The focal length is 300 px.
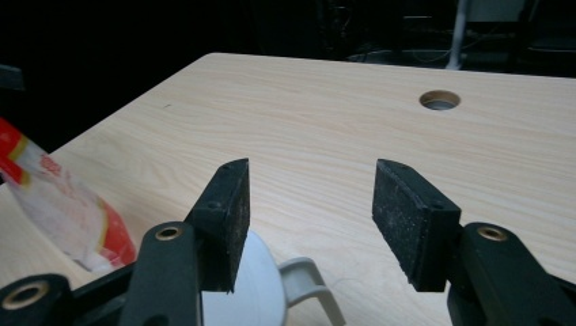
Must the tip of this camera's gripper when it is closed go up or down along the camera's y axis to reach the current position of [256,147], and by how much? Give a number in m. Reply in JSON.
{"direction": "up", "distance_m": 0.027}

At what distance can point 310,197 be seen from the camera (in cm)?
31.4

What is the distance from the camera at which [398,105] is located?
1.312 feet

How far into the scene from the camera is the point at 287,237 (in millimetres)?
285

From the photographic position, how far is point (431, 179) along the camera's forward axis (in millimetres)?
298

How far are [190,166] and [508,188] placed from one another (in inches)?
14.14

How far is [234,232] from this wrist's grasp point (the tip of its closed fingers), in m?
0.043

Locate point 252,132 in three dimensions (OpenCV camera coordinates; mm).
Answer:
(-51, -44, 427)

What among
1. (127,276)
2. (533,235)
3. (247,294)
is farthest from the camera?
(533,235)

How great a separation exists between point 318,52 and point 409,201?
1.655 m

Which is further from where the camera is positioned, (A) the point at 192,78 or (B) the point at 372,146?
(A) the point at 192,78

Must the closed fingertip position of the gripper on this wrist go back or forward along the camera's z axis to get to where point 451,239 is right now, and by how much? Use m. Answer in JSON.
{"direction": "back", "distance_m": 0.042}

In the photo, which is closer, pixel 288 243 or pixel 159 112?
pixel 288 243

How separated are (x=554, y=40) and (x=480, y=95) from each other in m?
0.698

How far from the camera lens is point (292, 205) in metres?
0.311

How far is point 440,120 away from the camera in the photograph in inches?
14.16

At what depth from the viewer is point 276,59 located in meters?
0.601

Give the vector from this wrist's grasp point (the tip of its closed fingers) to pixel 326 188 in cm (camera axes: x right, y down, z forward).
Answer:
(3.3, 2.1, 20.7)

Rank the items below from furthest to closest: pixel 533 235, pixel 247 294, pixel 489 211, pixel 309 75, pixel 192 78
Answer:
pixel 192 78 → pixel 309 75 → pixel 489 211 → pixel 533 235 → pixel 247 294

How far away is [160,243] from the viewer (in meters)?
0.063

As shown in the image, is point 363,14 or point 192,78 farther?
point 363,14

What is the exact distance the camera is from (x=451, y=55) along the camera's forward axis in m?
1.455

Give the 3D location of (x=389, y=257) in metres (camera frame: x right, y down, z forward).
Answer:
(0.086, 0.080, 0.248)

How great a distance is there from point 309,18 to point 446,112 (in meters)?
1.321

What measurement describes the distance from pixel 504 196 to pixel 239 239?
0.917 ft

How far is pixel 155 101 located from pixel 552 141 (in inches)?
23.82

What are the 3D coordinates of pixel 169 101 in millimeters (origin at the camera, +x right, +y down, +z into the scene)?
(-226, -118, 562)
